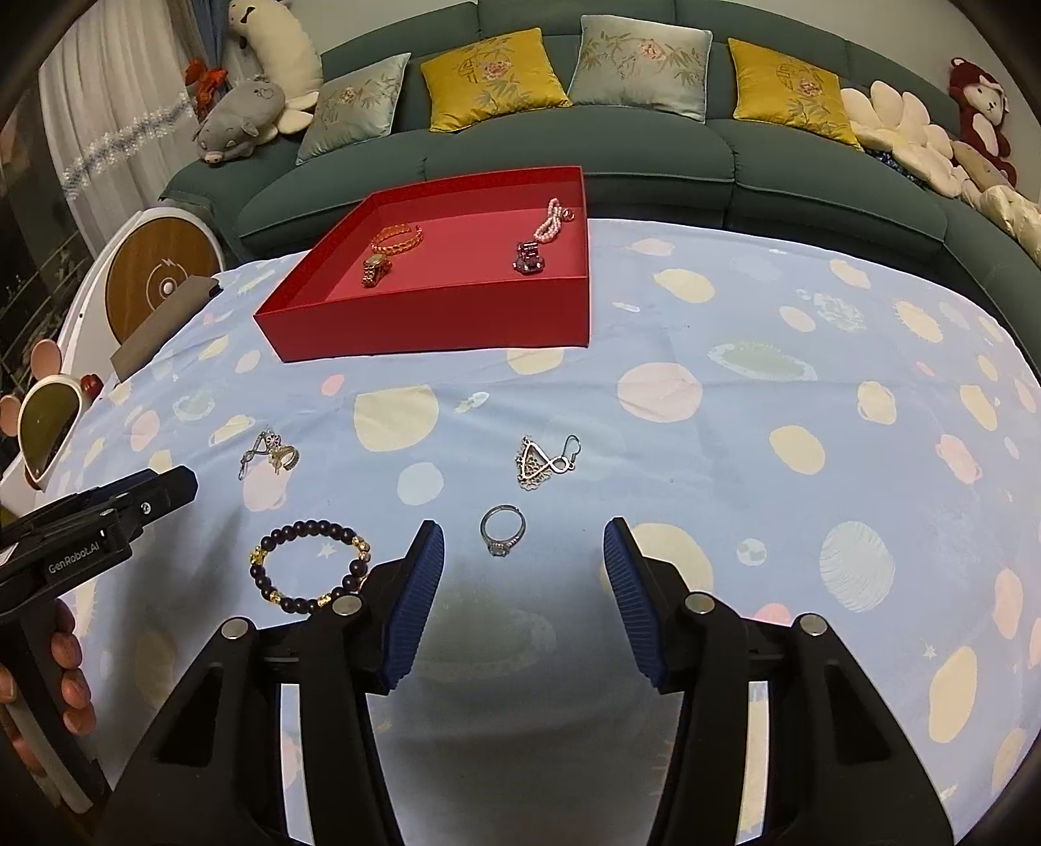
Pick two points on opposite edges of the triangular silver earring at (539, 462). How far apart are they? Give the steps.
True span ≈ 2.9 cm
Edge pixels: (516, 463), (575, 462)
Apparent span = √((575 − 516)² + (463 − 462)²) = 59 px
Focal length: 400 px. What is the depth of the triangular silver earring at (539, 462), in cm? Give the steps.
Distance = focal length × true span ÷ apparent span = 400 × 2.9 ÷ 59 = 19.7 cm
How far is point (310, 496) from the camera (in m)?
0.199
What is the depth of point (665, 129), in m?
0.699
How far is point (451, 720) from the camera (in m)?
0.122
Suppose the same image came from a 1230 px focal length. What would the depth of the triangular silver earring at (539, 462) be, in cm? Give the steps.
Distance = focal length × true span ÷ apparent span = 1230 × 2.9 ÷ 59 = 60.5 cm
